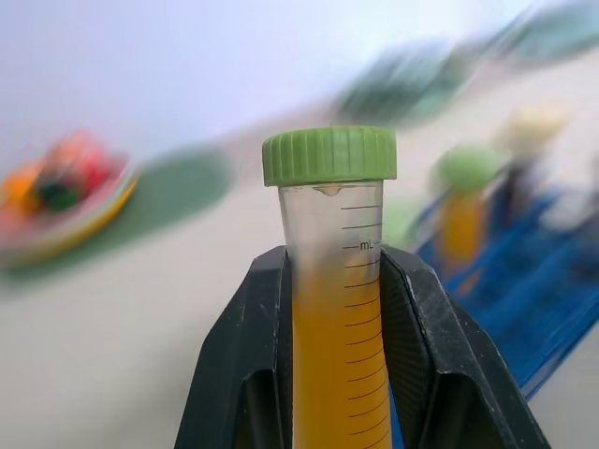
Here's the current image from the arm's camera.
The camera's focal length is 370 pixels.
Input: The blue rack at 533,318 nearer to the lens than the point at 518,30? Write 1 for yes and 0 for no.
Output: 1
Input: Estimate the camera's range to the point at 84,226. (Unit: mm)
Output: 461 mm
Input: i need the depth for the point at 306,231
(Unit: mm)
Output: 86 mm
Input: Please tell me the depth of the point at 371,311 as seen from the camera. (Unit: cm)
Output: 8.9 cm
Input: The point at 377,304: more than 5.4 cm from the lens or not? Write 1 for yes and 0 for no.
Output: 1
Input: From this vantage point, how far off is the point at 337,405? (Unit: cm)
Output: 9.2 cm
